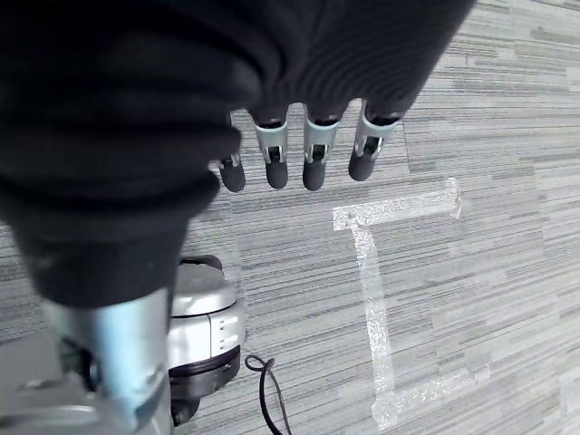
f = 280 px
What's the depth of the spot at pixel x=401, y=110 in this frame? In centimeters, please. Answer: 10.1
camera to the spot at pixel x=101, y=294 distance pls
In centimeters, please. Answer: 10.3
In this picture, how far from the camera is the spot at pixel x=516, y=45? In centimeters, please. Answer: 74.7
Estimate, in the real 3D scene, the distance from the spot at pixel x=416, y=143 to the spot at pixel x=509, y=162. In centimeters, please. Answer: 29.7
How far into the scene is the spot at pixel x=416, y=143, counting from the camera? In centimeters, please. Answer: 70.3
Is the spot at pixel x=49, y=290 farther from the camera than the spot at pixel x=509, y=162, or is it the other way around? Answer: spot at pixel x=509, y=162
How far is the spot at pixel x=49, y=290 to the spot at pixel x=431, y=250? In centimeters, please. Answer: 77.4
Along the viewing direction, how far away is the spot at pixel x=431, y=250? In centimeters, please. Answer: 71.5
